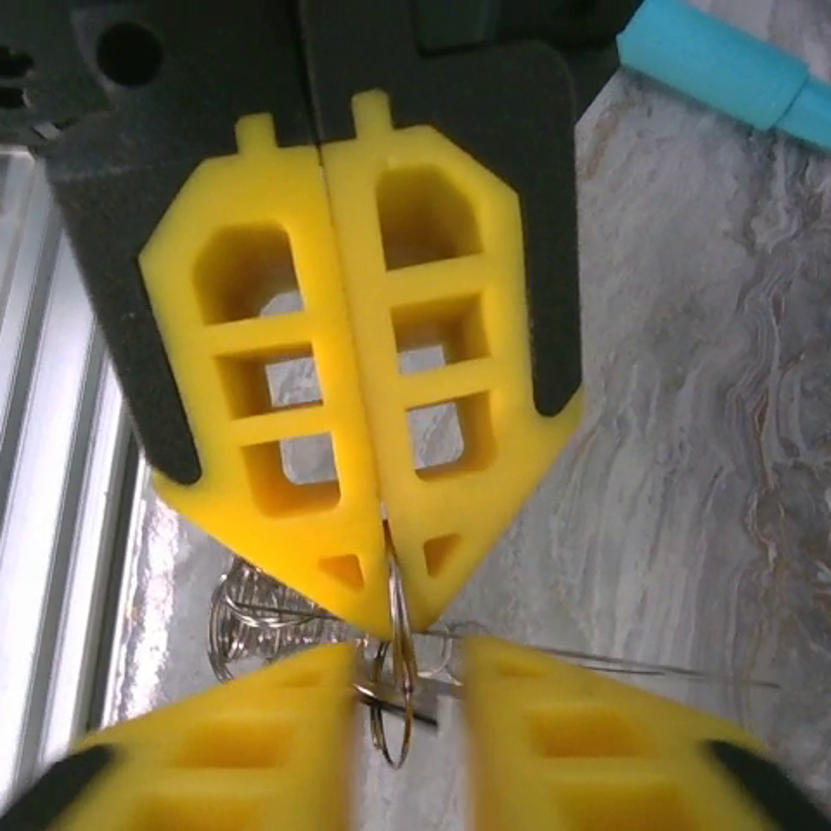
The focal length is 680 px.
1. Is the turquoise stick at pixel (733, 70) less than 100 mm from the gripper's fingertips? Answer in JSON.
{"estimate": false}
